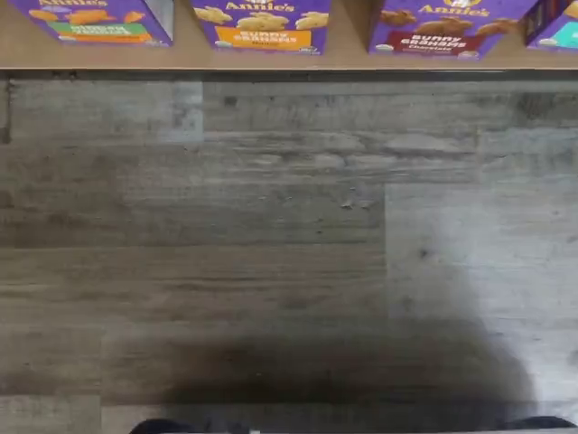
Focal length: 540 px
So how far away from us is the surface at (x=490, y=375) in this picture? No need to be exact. About 736 mm.
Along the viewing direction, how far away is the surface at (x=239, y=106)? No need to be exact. About 747 mm.
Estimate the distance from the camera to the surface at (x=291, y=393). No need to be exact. About 736 mm.
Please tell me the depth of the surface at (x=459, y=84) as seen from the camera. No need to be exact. About 746 mm.
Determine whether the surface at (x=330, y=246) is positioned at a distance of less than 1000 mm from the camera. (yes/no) Yes.
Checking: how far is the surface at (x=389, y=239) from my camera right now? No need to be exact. About 740 mm.
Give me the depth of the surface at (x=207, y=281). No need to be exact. About 740 mm.
